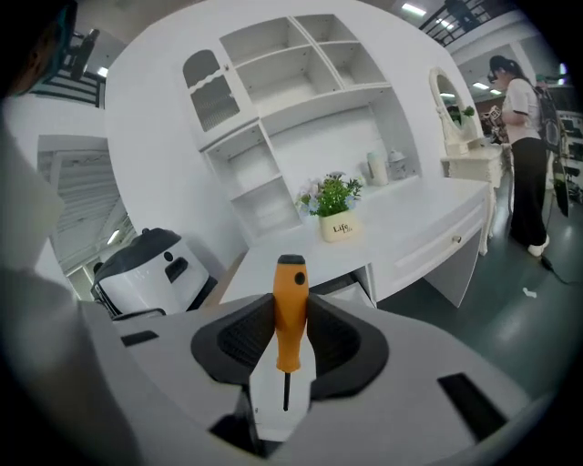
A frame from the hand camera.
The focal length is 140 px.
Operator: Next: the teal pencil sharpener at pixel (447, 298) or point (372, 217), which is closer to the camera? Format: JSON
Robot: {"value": null}
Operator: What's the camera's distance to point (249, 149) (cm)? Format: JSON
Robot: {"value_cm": 71.0}
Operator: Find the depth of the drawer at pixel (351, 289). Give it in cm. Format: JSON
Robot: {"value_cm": 35.9}
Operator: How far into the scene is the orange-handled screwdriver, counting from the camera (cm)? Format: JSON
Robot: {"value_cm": 10.1}
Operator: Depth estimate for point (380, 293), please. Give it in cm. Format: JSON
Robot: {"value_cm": 31.1}
